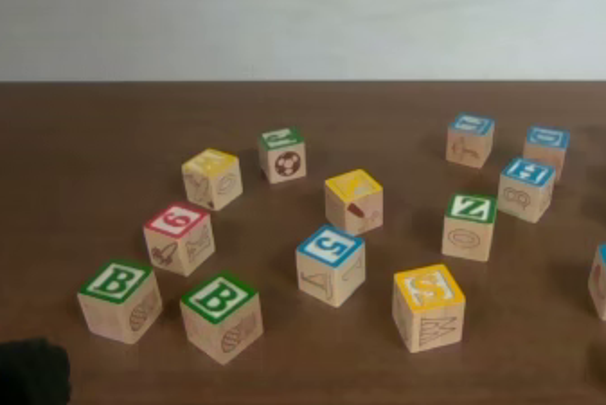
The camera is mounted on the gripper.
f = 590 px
Query: Give me the fingertip distance to the cube at [220, 305].
Result: 0.221m
Query: Is the block at [428, 305] further left than the gripper is?
Result: no
Query: How far ahead of the fingertips, along the approach axis, is the block at [428, 305]?
Result: 0.166m
